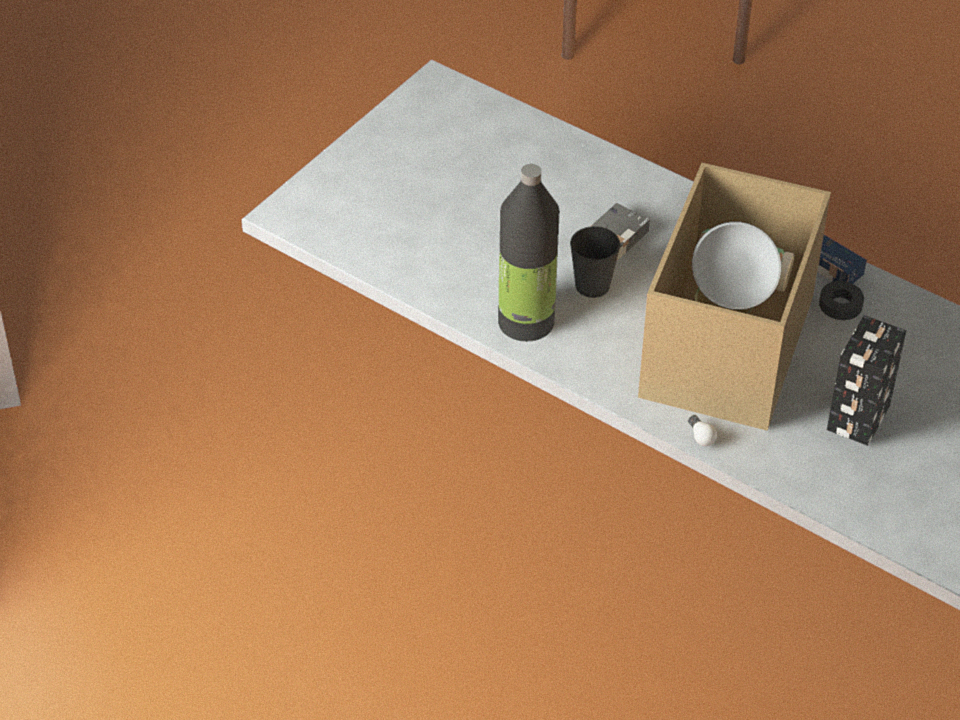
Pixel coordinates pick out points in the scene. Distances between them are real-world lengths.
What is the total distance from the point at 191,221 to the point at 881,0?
5.559 feet

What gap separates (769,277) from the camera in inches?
124.59

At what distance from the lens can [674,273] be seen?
10.535ft

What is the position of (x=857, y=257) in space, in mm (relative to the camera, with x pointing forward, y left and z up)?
(3376, -596, 162)

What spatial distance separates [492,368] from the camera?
4.10 meters

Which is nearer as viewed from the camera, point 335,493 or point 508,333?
point 508,333

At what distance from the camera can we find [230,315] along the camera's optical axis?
4.19 m

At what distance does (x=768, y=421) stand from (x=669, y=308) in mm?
244

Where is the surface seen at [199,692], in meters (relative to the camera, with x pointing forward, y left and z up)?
(3.579, 0.470, -0.557)

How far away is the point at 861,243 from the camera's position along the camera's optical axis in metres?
4.35

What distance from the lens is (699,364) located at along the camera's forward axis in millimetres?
3117

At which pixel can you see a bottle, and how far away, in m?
(528, 259), 3.163 m

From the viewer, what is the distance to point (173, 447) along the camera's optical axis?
155.69 inches

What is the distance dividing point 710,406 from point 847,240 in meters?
1.29

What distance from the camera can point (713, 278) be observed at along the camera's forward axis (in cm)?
317.3

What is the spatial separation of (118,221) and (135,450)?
630 mm

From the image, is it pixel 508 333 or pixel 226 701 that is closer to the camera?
pixel 508 333
